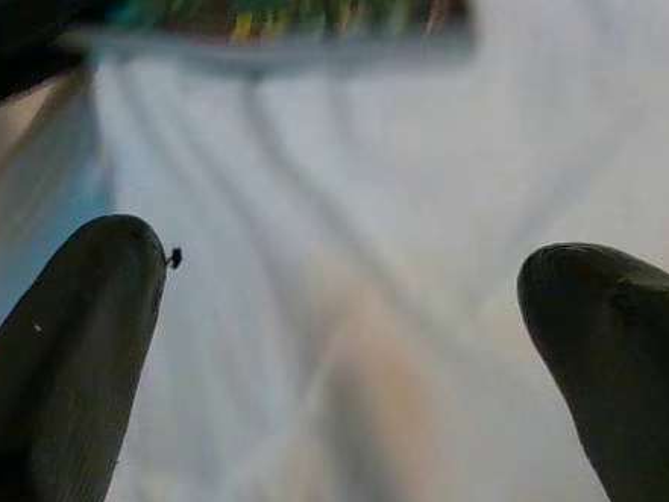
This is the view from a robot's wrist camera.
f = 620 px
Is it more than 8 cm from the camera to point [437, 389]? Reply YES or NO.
YES.
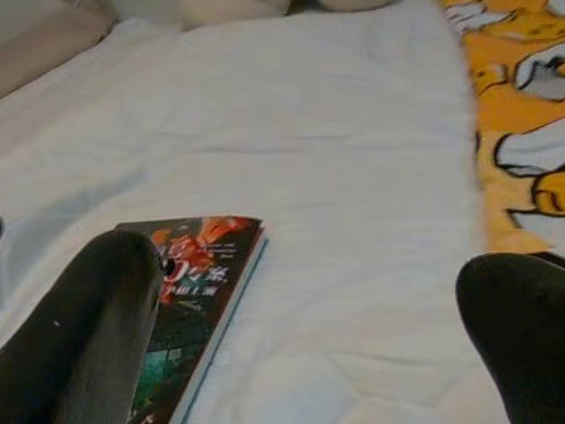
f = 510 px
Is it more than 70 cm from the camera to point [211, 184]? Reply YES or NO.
NO.
